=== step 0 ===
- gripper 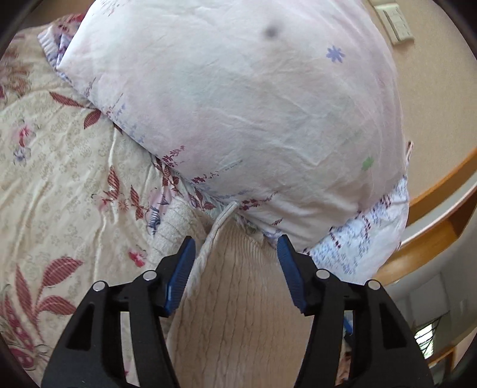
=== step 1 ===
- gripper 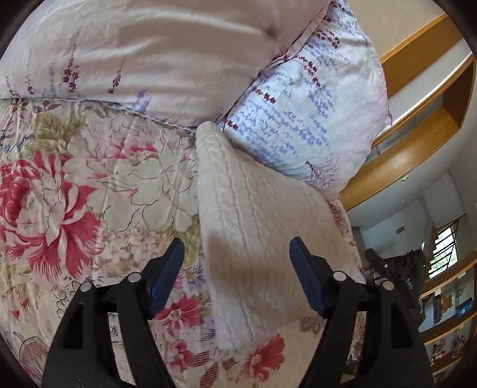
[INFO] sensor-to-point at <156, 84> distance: 15.5 centimetres
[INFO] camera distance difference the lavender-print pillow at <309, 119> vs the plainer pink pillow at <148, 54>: 13.8 centimetres
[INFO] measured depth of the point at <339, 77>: 22.9 centimetres
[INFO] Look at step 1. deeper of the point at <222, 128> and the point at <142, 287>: the point at <222, 128>
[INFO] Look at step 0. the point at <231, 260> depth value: 18.0 centimetres
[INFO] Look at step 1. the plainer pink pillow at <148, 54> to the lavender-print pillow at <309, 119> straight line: 24.2 centimetres
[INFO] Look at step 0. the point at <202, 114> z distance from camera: 12.6 centimetres
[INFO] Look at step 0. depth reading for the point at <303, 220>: 24.0 centimetres
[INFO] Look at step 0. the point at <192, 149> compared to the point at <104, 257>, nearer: the point at <104, 257>
